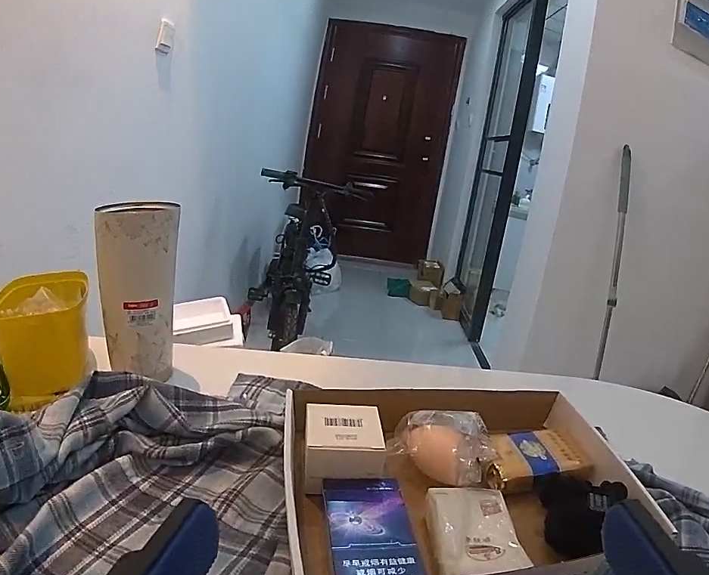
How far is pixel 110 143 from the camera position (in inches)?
39.58

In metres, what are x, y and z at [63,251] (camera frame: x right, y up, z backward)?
(-0.643, 0.107, -0.882)

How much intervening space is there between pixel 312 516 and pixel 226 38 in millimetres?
1816

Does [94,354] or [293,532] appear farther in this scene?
[94,354]

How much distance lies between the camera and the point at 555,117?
1541 mm

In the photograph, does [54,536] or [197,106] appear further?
[197,106]

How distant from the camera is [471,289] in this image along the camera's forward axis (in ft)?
9.443

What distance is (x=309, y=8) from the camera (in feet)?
9.459

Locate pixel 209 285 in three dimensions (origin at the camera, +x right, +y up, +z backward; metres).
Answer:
(-0.647, 0.025, -2.007)

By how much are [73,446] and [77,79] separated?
873 mm

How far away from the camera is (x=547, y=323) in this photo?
1.534 metres

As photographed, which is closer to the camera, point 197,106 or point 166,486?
point 166,486

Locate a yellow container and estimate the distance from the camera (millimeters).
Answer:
(38, 331), 347 millimeters

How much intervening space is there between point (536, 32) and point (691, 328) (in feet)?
5.866

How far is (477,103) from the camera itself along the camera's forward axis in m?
3.237

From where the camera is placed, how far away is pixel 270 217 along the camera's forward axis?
10.248 feet

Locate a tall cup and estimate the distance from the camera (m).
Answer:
(138, 285), 0.384 m

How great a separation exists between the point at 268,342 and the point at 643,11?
2.063 m

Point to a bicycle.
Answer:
[299, 267]

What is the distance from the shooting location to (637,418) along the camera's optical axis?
461mm
